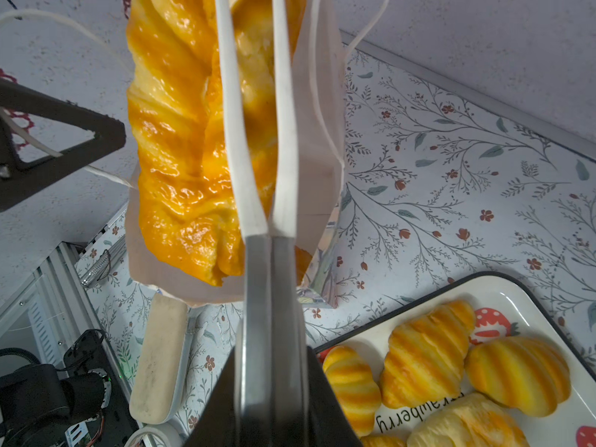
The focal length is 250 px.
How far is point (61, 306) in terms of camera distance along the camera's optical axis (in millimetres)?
463

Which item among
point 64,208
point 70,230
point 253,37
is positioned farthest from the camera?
point 70,230

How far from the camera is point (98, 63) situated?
14.92 inches

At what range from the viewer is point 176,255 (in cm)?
13.6

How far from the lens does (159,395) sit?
343 mm

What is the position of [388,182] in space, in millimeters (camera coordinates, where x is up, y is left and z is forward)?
(62, -142, 417)

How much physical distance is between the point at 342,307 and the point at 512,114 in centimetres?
39.0

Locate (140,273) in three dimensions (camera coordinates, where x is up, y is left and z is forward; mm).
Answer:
(-30, 99, 148)

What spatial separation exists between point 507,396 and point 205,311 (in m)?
0.40

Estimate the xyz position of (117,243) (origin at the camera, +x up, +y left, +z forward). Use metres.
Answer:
(-0.037, 0.355, 0.456)

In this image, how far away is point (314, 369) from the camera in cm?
8.1

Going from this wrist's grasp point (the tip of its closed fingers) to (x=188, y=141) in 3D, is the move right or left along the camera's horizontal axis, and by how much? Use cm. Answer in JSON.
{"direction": "left", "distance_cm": 4.9}

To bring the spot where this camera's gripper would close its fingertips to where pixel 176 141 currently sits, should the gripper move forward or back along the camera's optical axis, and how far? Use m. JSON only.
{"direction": "forward", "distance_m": 0.033}

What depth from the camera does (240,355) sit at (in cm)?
6.3

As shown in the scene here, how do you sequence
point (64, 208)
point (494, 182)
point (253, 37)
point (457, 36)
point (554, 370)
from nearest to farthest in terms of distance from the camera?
point (253, 37)
point (554, 370)
point (494, 182)
point (457, 36)
point (64, 208)

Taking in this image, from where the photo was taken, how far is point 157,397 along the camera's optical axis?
34.2cm

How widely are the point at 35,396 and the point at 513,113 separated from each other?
2.514 feet

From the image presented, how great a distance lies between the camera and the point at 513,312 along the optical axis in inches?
13.27

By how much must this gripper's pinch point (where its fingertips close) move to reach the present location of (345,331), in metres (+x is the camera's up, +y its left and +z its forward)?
(-0.095, -0.076, 0.272)

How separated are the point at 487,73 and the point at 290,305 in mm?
530

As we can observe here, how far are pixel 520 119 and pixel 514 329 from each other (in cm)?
29.5

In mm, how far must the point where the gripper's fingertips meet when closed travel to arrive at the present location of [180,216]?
86

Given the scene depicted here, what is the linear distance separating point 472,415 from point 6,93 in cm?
44.8

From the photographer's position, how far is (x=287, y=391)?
62 millimetres

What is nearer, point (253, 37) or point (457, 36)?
point (253, 37)

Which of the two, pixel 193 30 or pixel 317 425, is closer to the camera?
pixel 317 425

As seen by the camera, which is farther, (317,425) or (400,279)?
(400,279)
